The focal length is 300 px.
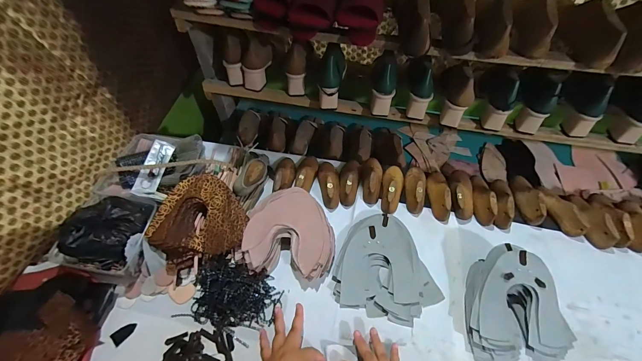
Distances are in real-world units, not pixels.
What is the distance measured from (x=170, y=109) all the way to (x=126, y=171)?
1.318 feet

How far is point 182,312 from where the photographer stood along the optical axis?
0.579 meters

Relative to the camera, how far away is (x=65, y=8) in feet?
1.987

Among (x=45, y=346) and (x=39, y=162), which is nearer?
(x=45, y=346)

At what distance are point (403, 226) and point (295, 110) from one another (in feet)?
2.069

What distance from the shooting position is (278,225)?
636 mm

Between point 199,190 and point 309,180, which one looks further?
point 309,180

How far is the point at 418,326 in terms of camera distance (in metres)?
0.570

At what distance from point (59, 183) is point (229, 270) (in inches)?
16.83

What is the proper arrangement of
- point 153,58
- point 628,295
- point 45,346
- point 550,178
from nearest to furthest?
point 45,346 → point 628,295 → point 153,58 → point 550,178

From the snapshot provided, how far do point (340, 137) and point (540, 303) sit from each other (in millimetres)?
635

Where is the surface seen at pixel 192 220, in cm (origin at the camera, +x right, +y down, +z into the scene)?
(-27.6, 8.7, 63.9)

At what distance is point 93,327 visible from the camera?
0.539m

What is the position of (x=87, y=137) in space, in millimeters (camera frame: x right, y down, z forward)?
(-549, -101, 697)

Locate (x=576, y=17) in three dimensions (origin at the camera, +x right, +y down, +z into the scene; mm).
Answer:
(528, -338, 614)

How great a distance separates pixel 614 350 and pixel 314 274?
0.576 meters

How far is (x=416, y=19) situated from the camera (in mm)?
566

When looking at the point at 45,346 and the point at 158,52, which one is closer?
the point at 45,346

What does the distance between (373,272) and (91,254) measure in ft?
1.870

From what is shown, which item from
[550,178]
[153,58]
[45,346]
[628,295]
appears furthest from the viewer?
[550,178]

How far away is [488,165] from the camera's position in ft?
3.256

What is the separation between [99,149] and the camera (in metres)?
0.730

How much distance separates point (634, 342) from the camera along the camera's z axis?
56.2 centimetres
